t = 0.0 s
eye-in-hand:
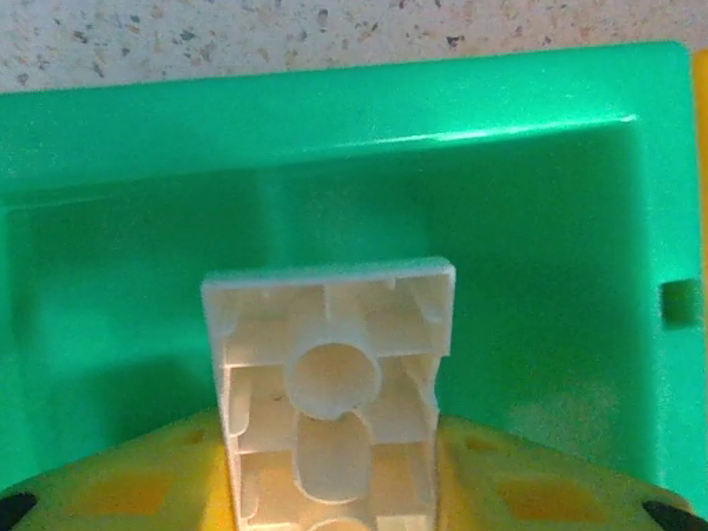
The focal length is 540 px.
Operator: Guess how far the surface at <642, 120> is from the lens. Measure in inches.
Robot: That's 2.8 in.
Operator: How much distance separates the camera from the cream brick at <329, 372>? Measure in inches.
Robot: That's 3.1 in.
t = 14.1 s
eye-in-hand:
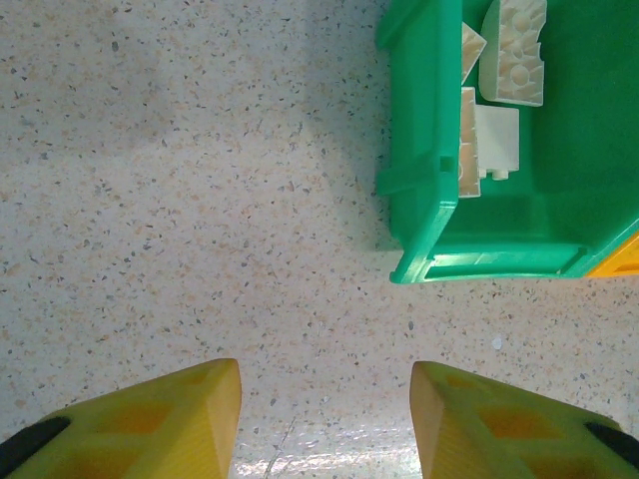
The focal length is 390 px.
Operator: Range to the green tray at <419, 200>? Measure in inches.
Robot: Approximately 7.3 in.
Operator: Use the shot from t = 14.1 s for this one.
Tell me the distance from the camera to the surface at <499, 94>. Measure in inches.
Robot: 9.1 in.
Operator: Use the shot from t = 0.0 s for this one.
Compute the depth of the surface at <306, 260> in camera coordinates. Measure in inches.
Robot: I'd say 5.3 in.
